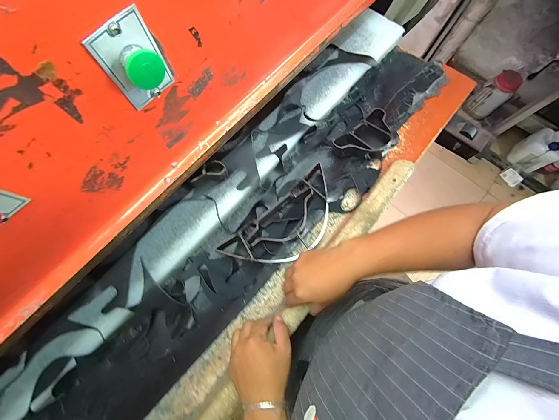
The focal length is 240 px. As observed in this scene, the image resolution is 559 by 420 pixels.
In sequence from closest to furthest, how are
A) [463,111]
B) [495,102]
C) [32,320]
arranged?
[32,320] < [495,102] < [463,111]

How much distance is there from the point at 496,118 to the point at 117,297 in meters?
2.467

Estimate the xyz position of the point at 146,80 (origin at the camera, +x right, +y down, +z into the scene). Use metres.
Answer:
(-0.140, -0.135, 0.251)

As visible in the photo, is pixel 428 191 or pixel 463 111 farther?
pixel 463 111

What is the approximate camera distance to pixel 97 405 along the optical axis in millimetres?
395

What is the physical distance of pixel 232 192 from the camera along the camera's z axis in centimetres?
47.5

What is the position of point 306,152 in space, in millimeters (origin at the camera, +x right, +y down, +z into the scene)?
(59, -128, 532)

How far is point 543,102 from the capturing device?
4.885ft

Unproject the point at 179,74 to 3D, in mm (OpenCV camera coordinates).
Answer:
(-128, -174, 308)

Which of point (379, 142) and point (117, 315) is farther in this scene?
point (379, 142)

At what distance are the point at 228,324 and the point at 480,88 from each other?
2.206 m

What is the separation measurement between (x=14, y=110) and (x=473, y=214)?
19.51 inches

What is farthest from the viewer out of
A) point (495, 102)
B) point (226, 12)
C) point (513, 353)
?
point (495, 102)

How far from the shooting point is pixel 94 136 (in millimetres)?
276

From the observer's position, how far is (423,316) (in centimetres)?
21.4

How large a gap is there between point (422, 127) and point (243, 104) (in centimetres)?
39.8

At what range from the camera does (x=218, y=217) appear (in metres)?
0.463

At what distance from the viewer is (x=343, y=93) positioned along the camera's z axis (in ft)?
1.796

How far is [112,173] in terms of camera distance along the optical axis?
32.9cm

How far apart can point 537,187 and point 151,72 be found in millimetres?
2243

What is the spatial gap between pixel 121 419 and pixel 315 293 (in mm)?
384

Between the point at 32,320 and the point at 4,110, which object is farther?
the point at 32,320

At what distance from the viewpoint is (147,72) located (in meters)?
0.248
